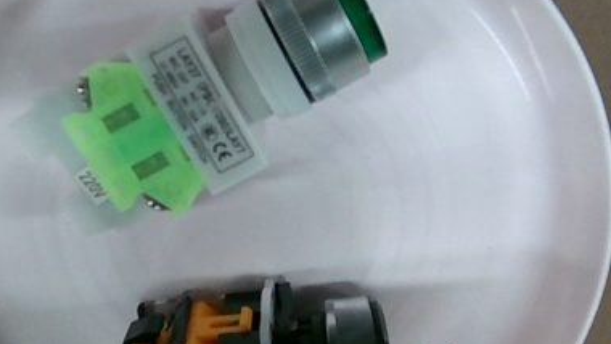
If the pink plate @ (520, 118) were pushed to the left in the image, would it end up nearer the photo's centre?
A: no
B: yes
B: yes
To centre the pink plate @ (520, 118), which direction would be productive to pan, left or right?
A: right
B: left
A: right
